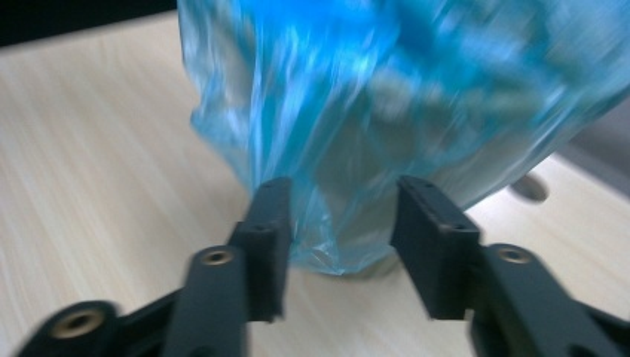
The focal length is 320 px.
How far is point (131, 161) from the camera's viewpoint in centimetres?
32.1

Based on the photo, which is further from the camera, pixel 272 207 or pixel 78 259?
pixel 78 259

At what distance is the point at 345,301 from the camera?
25.8 centimetres

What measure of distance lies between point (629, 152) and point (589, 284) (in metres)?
1.709

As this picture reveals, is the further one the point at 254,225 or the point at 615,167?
the point at 615,167

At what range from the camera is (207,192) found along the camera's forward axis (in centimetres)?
30.8

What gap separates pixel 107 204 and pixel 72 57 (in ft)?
0.840

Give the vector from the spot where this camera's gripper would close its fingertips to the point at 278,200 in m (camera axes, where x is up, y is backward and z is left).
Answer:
(0.001, 0.023, 0.019)

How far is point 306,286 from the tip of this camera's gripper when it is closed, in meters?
0.171

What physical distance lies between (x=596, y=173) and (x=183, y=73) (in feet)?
5.485

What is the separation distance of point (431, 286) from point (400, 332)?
0.198 m

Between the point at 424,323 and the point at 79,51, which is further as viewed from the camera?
the point at 79,51

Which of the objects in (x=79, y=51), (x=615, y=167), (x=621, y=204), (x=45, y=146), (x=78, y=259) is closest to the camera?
(x=78, y=259)

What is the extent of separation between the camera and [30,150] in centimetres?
31.4

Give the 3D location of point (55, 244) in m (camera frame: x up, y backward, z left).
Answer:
(-0.053, -0.259, 0.209)

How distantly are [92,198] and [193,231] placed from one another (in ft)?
0.325

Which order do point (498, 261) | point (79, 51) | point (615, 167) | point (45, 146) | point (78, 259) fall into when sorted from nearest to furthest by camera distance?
point (498, 261) < point (78, 259) < point (45, 146) < point (79, 51) < point (615, 167)

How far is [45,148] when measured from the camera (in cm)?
31.8

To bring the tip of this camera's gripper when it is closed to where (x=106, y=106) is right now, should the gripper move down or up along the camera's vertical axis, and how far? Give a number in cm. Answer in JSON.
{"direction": "up", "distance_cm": 8.9}

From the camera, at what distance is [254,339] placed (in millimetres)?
232

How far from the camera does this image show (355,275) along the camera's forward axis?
27.2 centimetres

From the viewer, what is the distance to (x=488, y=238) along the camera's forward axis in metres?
0.313

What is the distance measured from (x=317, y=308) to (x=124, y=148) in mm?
251

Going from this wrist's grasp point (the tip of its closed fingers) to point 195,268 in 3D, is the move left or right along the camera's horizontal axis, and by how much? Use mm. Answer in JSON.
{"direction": "left", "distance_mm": 33}

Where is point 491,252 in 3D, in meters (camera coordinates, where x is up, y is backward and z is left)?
(-0.016, -0.069, -0.038)

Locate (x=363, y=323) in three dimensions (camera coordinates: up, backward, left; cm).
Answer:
(-11.2, -24.9, -3.8)

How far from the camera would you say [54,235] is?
26.3 cm
